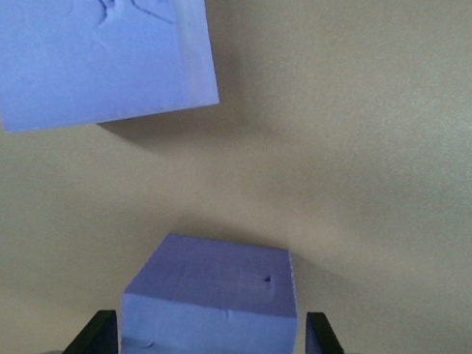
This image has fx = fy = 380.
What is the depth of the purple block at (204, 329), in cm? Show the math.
Actual span ≈ 5.9 cm
Edge pixels: (122, 328), (295, 332)
Span in pixels = √((295 − 122)² + (332 − 328)²) = 173 px
Depth = focal length × actual span / span in pixels = 380 × 5.9 / 173 = 13.0 cm
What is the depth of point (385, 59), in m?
0.154
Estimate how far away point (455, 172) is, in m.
0.162
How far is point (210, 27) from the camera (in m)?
0.158
